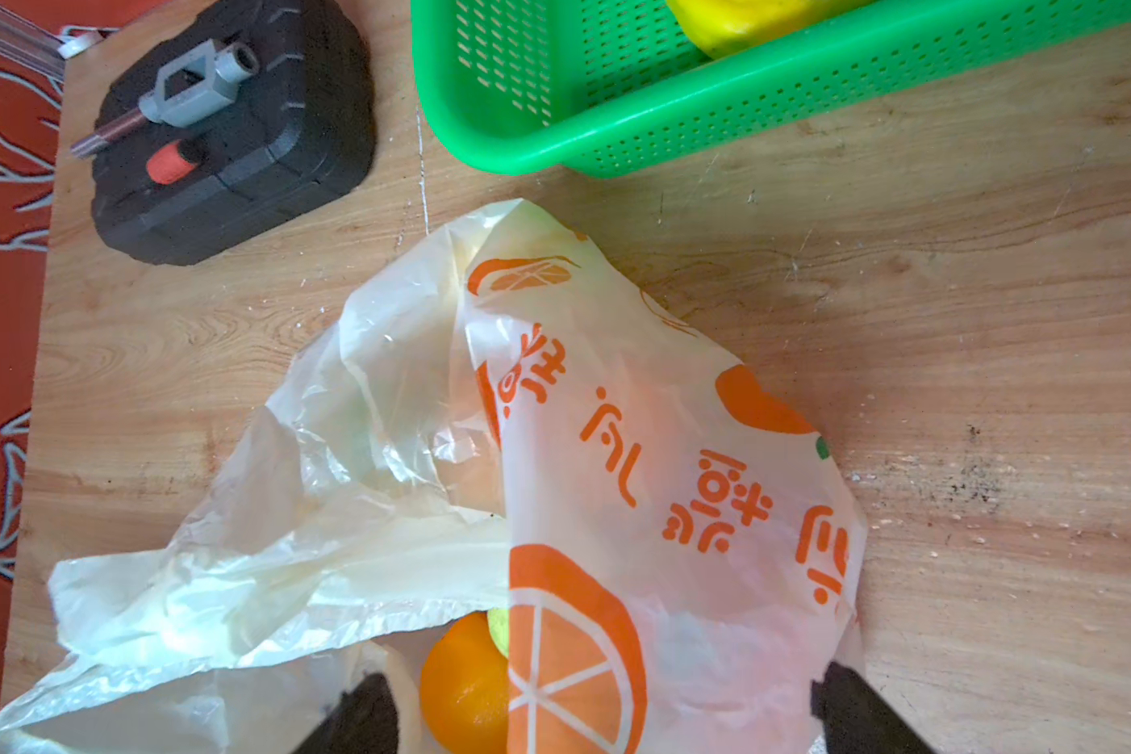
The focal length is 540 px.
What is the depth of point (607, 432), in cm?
17.6
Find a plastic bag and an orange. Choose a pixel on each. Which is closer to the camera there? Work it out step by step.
Plastic bag: at (507, 385), depth ≈ 17.8 cm
Orange: at (577, 663), depth ≈ 15.2 cm
Comparison: 15.2 < 17.8
Closer: orange
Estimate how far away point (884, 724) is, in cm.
7.7
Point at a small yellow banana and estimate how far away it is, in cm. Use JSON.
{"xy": [733, 14], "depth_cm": 26.3}
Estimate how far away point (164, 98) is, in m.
0.380
